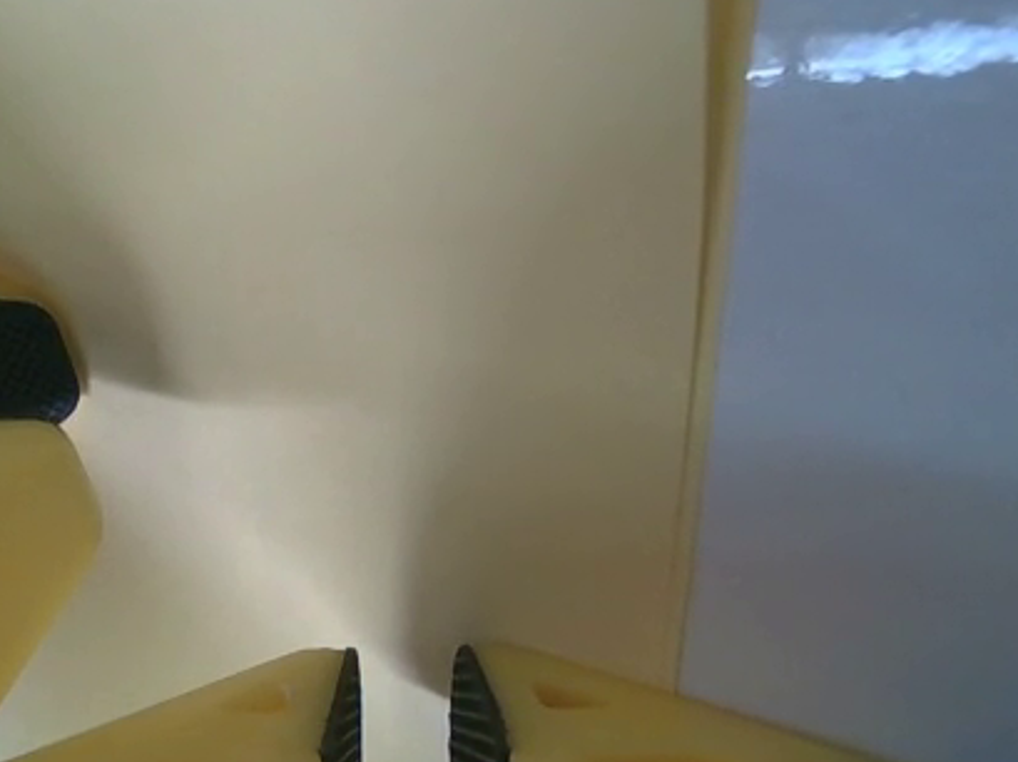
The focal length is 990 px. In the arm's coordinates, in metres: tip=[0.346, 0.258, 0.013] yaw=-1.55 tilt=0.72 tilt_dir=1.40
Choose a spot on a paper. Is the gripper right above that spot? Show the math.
Paper: pixel (347, 98)
Spot straight below the gripper: (435, 679)
Gap right in the picture: about -0.006 m
Gap up in the picture: about 0.055 m
Picture right, in the arm's axes = (cos(yaw), sin(yaw)) = (cos(-1.55), sin(-1.55)) = (0.021, -1.000)
Picture up, in the arm's axes = (-sin(yaw), cos(yaw)) = (1.000, 0.021)
Move = gap right * picture right + gap up * picture up = -0.006 * (0.021, -1.000) + 0.055 * (1.000, 0.021) = (0.055, 0.007) m
New position = tip + move = (0.346, 0.258) + (0.055, 0.007) = (0.401, 0.265) m
Distance to move = sqrt(0.055^2 + 0.007^2) = 0.055 m
Lined up (within 0.02 m)? 0.055 >= 0.02, so no
